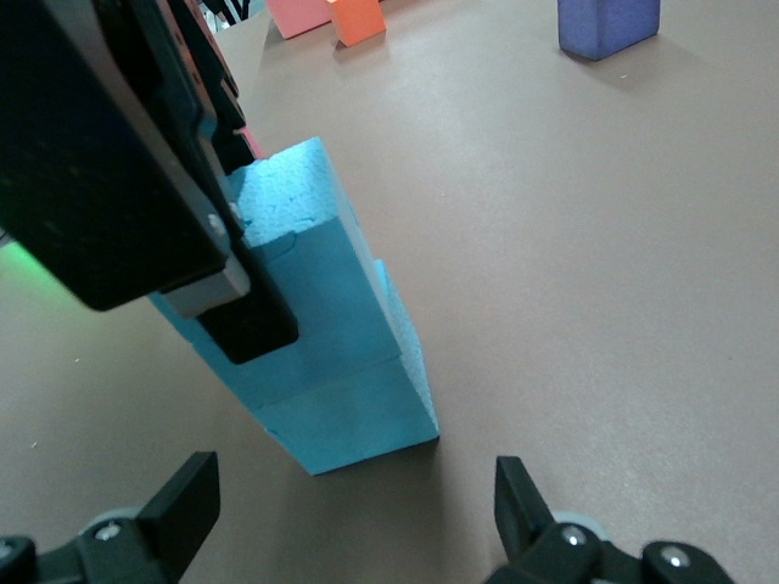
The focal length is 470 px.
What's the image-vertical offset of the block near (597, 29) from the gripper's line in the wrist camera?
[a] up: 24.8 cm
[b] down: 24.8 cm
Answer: [a]
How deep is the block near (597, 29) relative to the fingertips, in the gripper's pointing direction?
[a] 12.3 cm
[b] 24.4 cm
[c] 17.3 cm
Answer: [b]
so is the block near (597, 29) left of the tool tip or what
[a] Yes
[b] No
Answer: [b]
